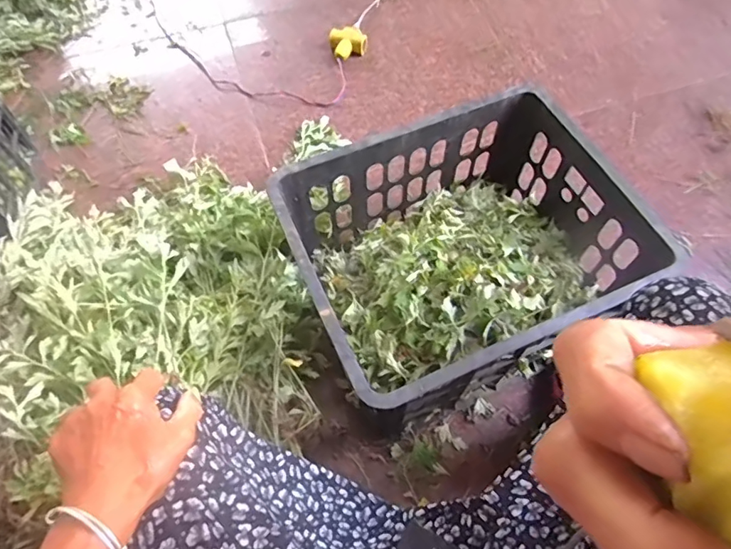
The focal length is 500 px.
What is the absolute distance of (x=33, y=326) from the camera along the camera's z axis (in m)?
0.777

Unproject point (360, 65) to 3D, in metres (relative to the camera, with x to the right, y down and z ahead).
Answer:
(-0.013, -0.498, 1.196)

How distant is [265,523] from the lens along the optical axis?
1.204ft

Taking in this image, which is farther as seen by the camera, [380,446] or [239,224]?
[239,224]

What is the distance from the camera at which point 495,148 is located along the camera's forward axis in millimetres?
883

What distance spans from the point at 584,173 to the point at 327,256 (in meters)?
0.442

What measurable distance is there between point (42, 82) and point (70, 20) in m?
0.226

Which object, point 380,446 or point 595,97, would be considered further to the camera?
point 595,97

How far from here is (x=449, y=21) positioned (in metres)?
1.277

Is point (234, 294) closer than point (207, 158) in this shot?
Yes

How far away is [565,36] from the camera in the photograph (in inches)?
49.65

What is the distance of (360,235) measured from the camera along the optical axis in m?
0.891

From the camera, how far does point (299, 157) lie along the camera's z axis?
3.367ft

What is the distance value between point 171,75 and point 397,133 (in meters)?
0.712

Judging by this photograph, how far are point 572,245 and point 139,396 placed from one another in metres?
0.693

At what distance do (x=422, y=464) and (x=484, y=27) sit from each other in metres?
1.083

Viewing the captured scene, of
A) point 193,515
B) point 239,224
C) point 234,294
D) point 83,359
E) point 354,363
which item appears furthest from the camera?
point 239,224

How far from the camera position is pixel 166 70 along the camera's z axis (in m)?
1.184

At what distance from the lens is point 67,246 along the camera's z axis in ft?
2.868

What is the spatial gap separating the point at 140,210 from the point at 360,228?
37.7 cm

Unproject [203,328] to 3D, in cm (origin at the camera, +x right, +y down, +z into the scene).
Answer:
(-21.9, 7.3, 67.9)

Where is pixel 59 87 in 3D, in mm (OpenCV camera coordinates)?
(-700, -427, 1145)

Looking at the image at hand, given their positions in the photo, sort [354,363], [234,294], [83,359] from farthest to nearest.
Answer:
1. [234,294]
2. [83,359]
3. [354,363]
